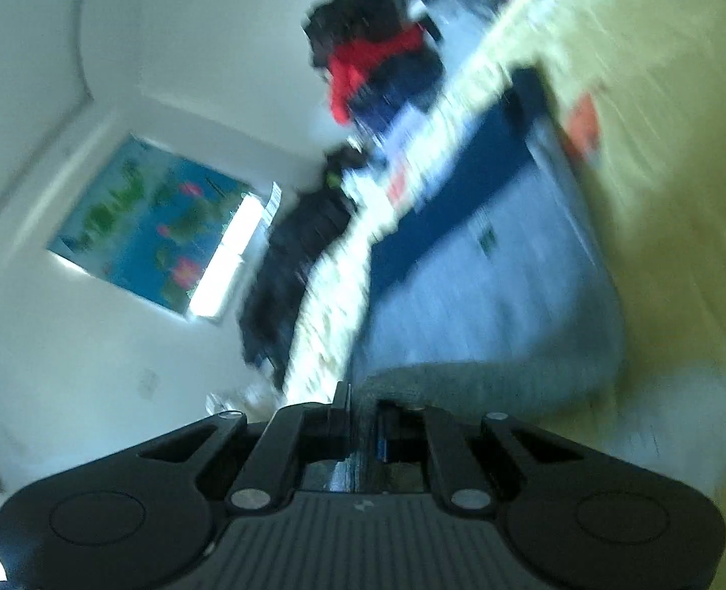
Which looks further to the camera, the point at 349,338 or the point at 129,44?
the point at 129,44

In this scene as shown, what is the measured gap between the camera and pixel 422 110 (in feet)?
3.065

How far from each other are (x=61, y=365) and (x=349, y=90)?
8.041 ft

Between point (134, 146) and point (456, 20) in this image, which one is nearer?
point (456, 20)

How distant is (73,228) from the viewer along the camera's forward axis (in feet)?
7.118

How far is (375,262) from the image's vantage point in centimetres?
57.7

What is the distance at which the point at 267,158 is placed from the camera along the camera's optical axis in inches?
119.05

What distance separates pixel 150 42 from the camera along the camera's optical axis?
2241 millimetres

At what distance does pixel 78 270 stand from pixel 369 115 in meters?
2.200

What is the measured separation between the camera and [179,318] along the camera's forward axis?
2.321 meters

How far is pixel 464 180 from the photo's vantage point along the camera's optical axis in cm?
38.7

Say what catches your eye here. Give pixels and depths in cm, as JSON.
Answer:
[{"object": "sheet", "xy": [670, 216], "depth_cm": 14.2}, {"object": "bright poster", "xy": [149, 220], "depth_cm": 244.1}]

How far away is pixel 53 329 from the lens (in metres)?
1.905

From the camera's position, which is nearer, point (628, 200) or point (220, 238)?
point (628, 200)

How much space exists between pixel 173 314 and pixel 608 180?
256.4 cm

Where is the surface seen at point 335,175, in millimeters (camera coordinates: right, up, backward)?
(-207, 892, -2718)

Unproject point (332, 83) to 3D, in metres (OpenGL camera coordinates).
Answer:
(-0.163, 1.129, -1.776)

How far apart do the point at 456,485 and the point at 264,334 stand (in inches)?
50.24
